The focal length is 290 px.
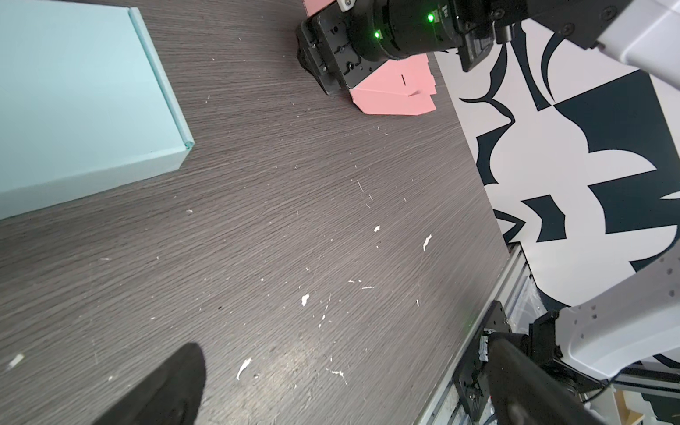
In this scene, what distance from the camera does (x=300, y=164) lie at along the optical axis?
32.6 cm

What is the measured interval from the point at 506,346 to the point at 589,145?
659 mm

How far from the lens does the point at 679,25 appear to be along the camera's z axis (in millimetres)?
143

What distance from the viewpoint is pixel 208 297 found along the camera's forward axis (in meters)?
0.241

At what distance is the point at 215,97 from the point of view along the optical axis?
275 millimetres

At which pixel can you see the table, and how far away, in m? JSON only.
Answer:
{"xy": [346, 344], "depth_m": 0.321}

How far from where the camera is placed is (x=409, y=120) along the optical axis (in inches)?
19.54

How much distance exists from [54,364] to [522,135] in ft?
2.457

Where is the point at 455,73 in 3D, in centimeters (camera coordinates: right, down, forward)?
(26.9, -30.3, 66.5)

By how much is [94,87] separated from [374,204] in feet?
0.982

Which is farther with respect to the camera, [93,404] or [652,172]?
[652,172]

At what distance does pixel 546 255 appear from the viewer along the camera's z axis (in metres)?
0.670

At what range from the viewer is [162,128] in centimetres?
20.2

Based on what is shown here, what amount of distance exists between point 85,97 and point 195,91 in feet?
0.319

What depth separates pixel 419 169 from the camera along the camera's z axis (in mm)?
485

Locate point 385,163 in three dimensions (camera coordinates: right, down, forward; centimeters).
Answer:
(6.8, -6.8, 42.9)

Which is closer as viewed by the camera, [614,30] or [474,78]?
[614,30]

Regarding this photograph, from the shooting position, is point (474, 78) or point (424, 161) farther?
point (474, 78)
